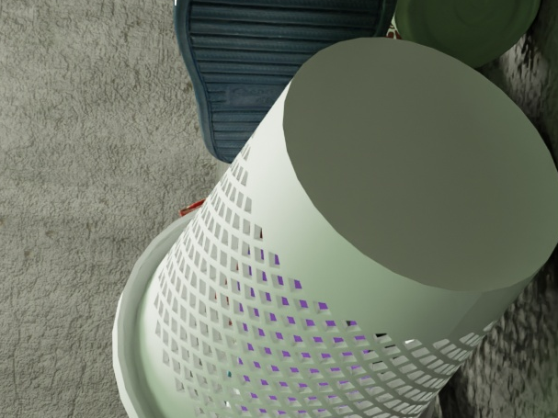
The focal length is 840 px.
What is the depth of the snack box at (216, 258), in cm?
84.8
